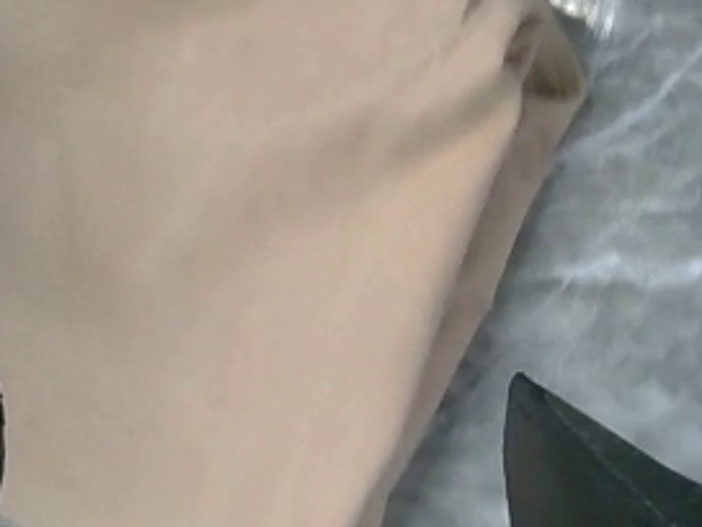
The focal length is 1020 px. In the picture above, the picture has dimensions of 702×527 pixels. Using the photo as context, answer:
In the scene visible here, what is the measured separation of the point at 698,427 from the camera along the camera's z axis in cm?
28.8

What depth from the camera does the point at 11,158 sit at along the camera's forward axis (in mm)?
330

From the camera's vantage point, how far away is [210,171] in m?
0.296

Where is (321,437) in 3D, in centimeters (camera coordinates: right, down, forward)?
(-0.9, 4.9, 28.4)

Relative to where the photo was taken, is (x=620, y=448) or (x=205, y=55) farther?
(x=205, y=55)

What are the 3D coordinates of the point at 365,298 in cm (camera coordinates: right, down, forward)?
(0.3, 0.9, 27.5)

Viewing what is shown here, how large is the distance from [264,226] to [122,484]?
0.100 m

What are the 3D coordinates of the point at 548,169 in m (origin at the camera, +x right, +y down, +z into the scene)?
(0.056, -0.027, 0.294)

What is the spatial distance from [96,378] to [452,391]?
0.376 feet

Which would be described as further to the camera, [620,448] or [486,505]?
[486,505]

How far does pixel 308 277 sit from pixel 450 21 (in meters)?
0.081

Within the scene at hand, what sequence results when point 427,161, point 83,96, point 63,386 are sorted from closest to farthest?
point 427,161, point 83,96, point 63,386

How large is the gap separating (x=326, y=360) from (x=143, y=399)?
0.070 m

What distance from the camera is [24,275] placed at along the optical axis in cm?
33.8

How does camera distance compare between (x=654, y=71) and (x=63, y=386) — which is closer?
(x=654, y=71)

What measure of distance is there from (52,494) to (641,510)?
0.277m

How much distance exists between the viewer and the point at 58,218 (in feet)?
1.068

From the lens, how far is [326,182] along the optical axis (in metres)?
0.278

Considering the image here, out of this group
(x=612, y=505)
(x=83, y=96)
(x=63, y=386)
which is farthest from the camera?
(x=63, y=386)

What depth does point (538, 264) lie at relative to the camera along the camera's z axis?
0.298 metres

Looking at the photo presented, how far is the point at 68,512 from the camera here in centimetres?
33.2

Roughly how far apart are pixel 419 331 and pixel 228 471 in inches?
3.07

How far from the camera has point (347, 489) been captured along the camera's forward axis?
0.921 feet
